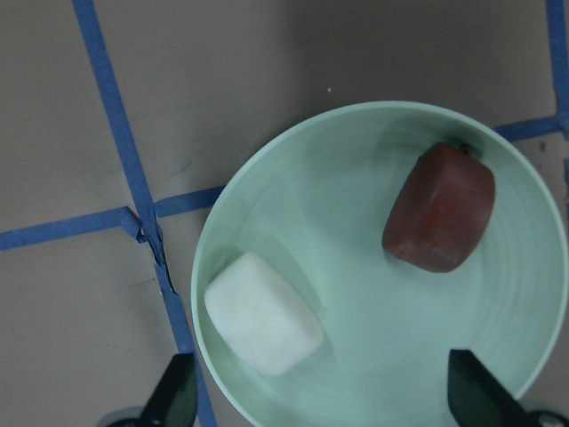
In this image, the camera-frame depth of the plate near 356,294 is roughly 22.8 centimetres.
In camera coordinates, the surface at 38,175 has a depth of 20.6 centimetres.
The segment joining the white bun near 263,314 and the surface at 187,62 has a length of 12.9 centimetres.
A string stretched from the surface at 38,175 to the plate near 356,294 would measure 17.6 centimetres.
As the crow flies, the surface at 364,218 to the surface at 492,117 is 8.4 centimetres.
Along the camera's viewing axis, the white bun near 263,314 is 20.4 centimetres out.
